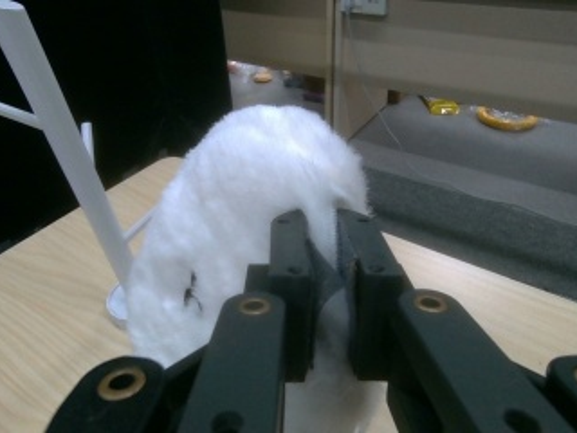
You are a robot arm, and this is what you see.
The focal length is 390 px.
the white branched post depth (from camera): 0.25 m
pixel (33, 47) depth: 0.22 m
